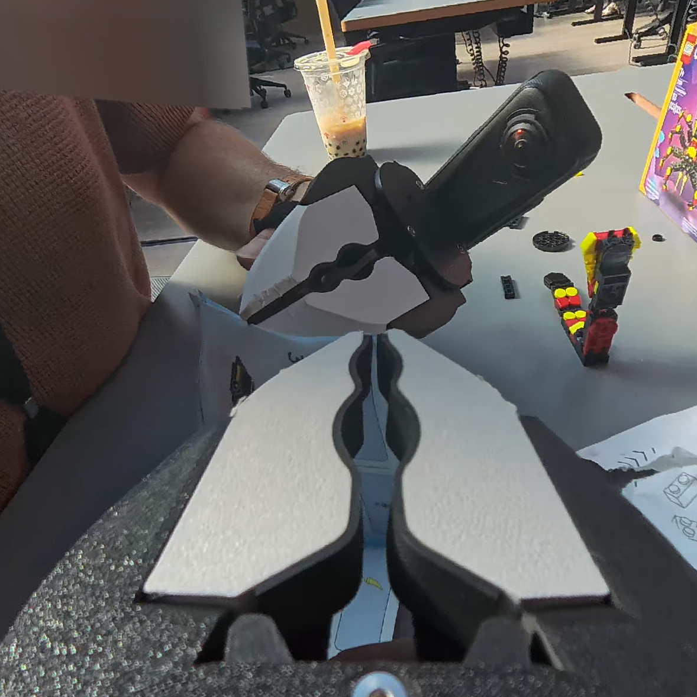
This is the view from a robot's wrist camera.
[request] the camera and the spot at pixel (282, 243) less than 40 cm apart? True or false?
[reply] True
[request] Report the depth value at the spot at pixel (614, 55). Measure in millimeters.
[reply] 3986
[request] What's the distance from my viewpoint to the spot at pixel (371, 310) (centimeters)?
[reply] 19.1
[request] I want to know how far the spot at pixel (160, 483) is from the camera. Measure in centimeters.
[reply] 8.0
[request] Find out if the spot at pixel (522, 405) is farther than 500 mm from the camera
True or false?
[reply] False
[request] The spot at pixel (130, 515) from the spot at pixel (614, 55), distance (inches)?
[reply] 202.8
